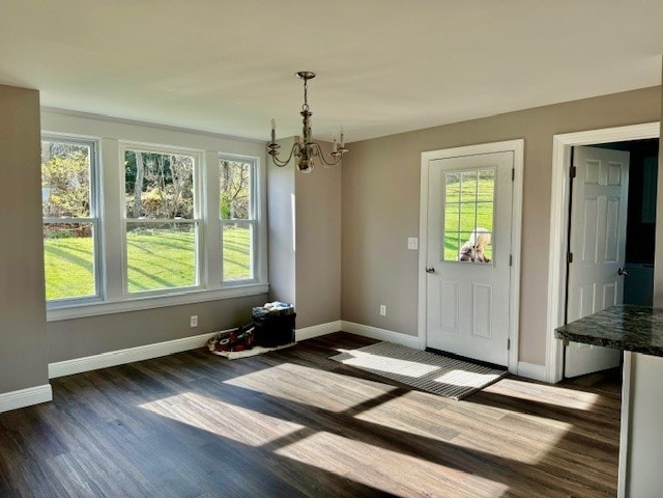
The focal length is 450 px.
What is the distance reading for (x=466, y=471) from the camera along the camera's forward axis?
248 centimetres

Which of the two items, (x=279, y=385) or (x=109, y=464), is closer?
(x=109, y=464)

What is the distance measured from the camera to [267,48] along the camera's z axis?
248 cm

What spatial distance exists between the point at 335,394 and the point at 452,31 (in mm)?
2682

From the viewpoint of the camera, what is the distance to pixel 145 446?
9.00 ft

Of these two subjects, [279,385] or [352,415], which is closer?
[352,415]

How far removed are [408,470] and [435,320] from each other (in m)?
2.33

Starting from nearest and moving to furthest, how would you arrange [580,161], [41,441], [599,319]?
[599,319]
[41,441]
[580,161]

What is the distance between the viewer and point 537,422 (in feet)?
10.1

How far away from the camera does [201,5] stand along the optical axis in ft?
6.52

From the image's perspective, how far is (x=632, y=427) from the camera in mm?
1810

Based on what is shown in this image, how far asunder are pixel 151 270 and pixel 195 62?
2506mm

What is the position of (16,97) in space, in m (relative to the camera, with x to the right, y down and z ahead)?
(-2.26, -1.09, 3.20)

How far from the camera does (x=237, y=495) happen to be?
2258mm

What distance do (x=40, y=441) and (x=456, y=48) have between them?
135 inches

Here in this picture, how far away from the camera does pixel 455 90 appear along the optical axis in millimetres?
3301

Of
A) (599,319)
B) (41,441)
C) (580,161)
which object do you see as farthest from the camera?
(580,161)

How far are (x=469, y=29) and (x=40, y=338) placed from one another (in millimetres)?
3573

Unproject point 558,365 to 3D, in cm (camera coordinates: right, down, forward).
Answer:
(195, 100, 382)

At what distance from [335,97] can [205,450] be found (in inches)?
103

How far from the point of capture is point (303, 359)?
4488mm

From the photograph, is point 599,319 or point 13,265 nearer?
point 599,319

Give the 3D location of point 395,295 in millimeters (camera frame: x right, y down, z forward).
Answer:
(721, 521, 5051)
